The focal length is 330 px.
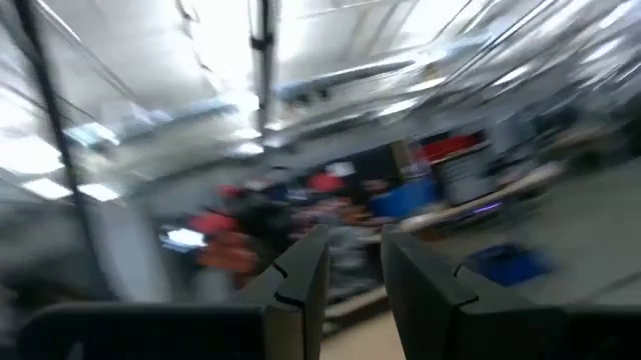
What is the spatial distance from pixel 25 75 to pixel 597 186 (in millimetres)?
6683

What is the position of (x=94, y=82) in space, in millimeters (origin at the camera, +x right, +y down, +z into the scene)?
(-2203, -966, 3104)

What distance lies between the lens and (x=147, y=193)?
4557 millimetres

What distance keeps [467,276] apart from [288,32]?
3553 mm

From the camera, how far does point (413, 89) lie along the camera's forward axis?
15.662 feet

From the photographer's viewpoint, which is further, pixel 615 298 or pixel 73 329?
pixel 615 298

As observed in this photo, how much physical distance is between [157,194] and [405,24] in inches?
155.51

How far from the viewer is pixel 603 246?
2686 mm

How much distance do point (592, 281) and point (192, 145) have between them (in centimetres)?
452.5

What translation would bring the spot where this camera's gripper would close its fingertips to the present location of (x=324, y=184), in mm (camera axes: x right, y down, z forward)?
(3, -1, 2320)

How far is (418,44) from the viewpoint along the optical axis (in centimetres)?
409.4

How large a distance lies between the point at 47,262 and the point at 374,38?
16.580 ft

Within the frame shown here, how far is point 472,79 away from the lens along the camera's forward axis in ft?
16.131

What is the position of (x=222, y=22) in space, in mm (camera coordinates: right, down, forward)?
(-889, -1431, 2879)

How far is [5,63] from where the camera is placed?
263.4 cm

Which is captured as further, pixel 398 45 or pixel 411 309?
pixel 398 45

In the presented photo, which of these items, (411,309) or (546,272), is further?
(546,272)

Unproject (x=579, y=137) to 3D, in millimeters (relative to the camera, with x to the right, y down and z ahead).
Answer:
(3612, -629, 4503)

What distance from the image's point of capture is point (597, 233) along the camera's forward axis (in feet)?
9.760

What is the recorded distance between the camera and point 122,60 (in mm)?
2984

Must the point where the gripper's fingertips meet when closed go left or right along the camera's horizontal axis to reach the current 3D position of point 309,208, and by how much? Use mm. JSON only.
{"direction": "left", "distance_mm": 99}

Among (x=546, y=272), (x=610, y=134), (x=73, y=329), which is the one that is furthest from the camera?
(x=610, y=134)

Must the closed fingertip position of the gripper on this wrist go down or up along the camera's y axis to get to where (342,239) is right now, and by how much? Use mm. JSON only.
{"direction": "down", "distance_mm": 394}

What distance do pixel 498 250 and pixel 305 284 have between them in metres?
3.232

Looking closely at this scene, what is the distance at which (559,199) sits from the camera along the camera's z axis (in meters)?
4.614

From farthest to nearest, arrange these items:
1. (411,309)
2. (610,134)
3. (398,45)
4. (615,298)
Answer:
(610,134), (398,45), (615,298), (411,309)

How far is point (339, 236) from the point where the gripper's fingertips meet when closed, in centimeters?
225.4
